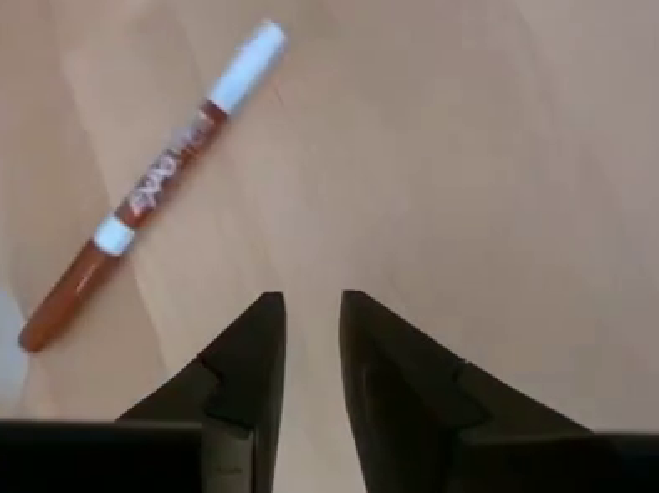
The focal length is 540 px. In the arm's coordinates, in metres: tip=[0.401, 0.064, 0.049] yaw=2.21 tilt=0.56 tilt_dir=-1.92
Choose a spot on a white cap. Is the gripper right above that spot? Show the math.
White cap: pixel (248, 67)
Spot straight below the gripper: (348, 305)
Gap right in the picture ≈ -0.029 m
Gap up in the picture ≈ 0.075 m
Picture right, in the arm's axes = (cos(yaw), sin(yaw)) = (cos(2.21), sin(2.21)) = (-0.597, 0.803)
Picture up, in the arm's axes = (-sin(yaw), cos(yaw)) = (-0.803, -0.597)
Move = gap right * picture right + gap up * picture up = -0.029 * (-0.597, 0.803) + 0.075 * (-0.803, -0.597) = (-0.043, -0.068) m
New position = tip + move = (0.401, 0.064) + (-0.043, -0.068) = (0.358, -0.004) m
Distance to move = sqrt((-0.043)^2 + (-0.068)^2) = 0.080 m
Lined up (within 0.02 m)? 0.080 >= 0.02, so no
